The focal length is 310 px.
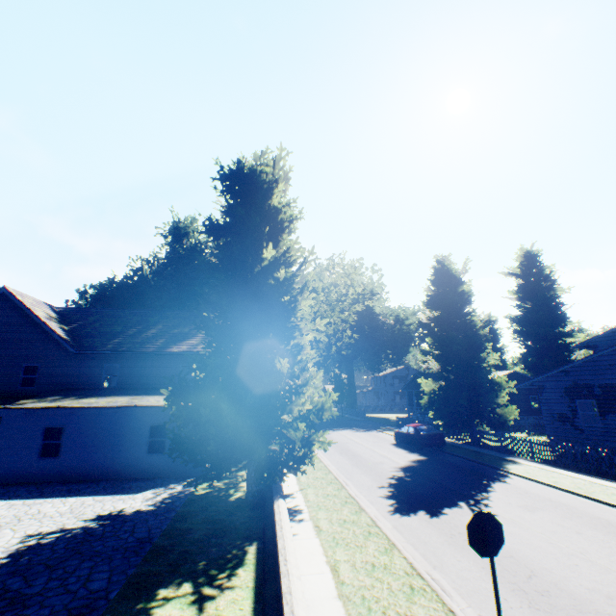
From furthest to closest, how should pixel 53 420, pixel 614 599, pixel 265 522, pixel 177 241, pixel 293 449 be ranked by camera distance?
pixel 177 241 > pixel 53 420 > pixel 293 449 > pixel 265 522 > pixel 614 599

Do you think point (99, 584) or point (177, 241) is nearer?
point (99, 584)

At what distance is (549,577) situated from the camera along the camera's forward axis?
6816 mm

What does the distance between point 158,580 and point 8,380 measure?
21.1 meters

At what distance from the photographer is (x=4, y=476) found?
14.7m

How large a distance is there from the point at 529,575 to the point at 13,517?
1548 cm

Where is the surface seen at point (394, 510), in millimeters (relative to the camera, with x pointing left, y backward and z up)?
(-3033, -10844, -7133)

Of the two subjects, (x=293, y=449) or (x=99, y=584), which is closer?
(x=99, y=584)

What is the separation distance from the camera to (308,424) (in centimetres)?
1359

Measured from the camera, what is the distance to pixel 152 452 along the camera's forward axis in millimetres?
16141

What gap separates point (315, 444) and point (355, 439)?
689 inches

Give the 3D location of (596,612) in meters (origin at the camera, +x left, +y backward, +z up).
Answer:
(-5.37, -5.73, -5.67)

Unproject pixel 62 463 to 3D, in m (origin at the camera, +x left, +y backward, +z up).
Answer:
(12.13, -15.19, -7.66)

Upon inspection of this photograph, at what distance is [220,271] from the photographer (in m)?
12.9

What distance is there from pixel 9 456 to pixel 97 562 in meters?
11.9

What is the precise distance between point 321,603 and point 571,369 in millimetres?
22342

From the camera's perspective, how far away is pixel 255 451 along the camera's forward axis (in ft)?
34.2

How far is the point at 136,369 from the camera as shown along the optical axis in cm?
2141

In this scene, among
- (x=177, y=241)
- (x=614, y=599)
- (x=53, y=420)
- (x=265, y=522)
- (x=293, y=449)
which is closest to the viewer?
(x=614, y=599)

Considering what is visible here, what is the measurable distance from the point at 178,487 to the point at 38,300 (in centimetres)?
2037

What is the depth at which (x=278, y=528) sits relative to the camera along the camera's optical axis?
7.54 meters

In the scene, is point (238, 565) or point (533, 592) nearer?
point (533, 592)

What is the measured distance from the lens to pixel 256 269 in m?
12.0
